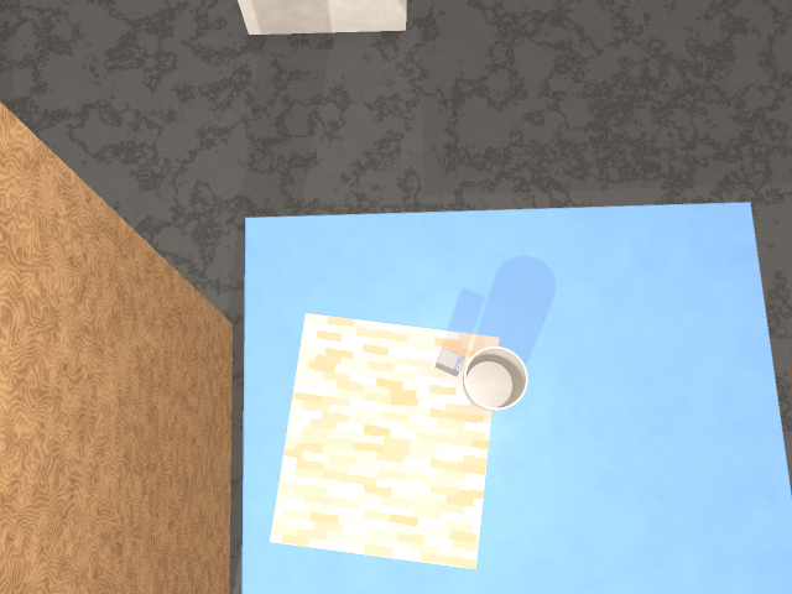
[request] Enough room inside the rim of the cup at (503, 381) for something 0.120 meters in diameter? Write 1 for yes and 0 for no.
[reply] 0
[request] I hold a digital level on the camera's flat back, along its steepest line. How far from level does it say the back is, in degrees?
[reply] approx. 13°
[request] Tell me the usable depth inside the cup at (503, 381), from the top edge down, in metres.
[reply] approx. 0.084 meters
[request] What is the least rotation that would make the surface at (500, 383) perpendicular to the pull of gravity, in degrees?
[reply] approx. 0°
